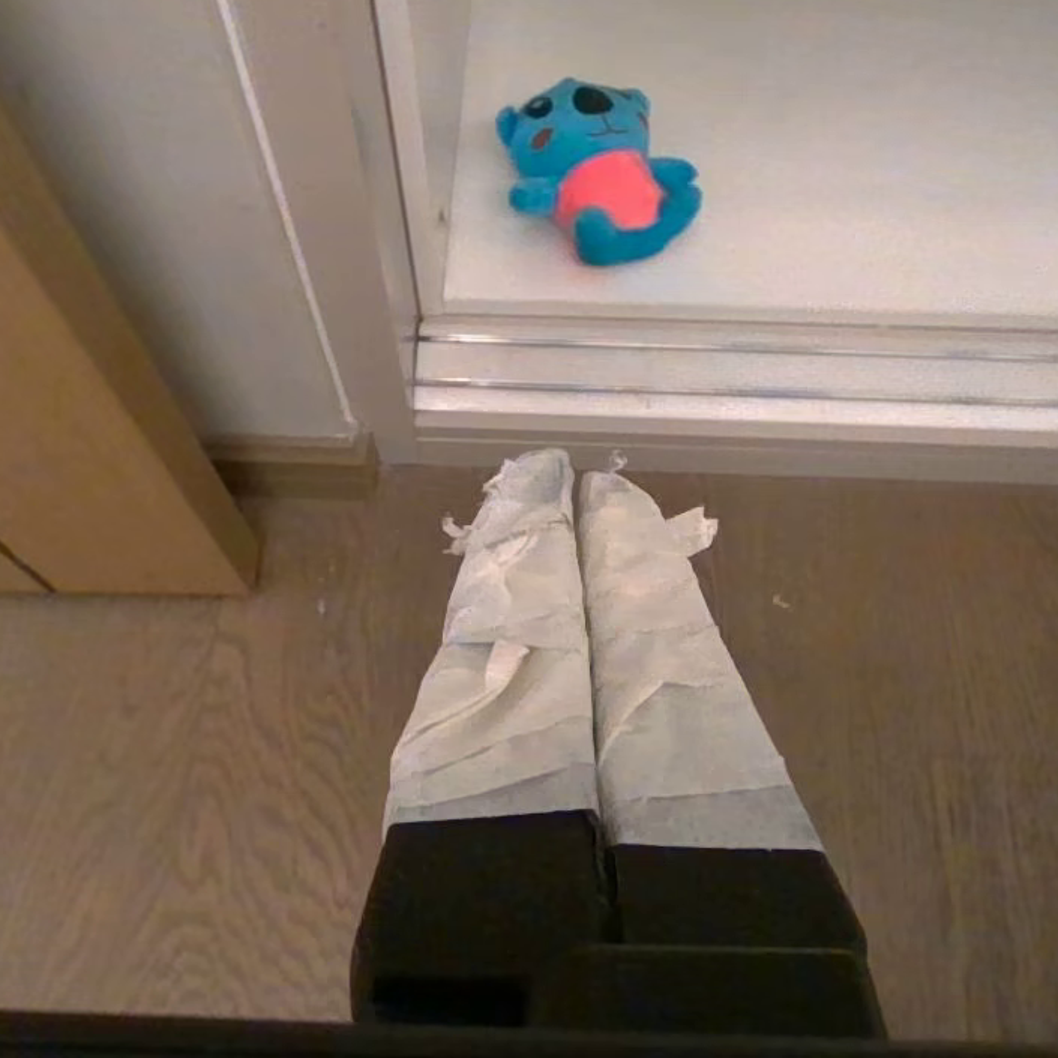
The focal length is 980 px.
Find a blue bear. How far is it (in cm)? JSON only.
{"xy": [622, 197], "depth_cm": 70.8}
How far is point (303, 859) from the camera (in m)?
0.658
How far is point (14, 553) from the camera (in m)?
0.657
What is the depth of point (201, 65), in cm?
43.7
